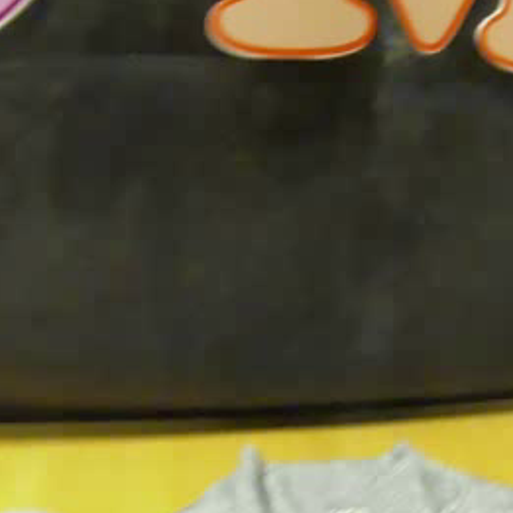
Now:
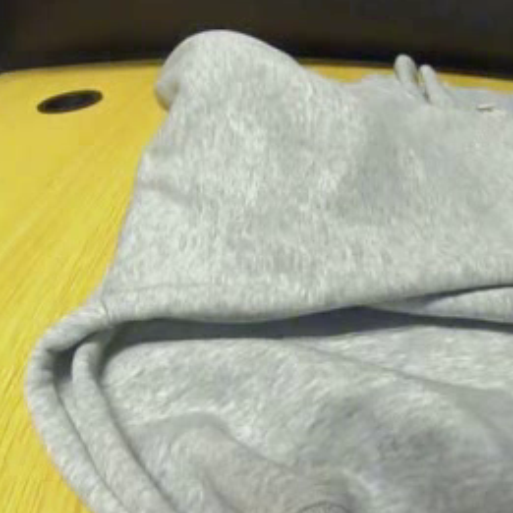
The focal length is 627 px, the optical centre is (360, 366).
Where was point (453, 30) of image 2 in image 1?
[299, 384]
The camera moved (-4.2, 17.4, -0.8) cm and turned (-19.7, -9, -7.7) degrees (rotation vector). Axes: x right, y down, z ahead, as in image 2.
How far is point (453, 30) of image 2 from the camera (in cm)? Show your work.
In image 1: (299, 384)
Lens distortion: too large to triangulate
Depth by eye ≈ 46.1 cm
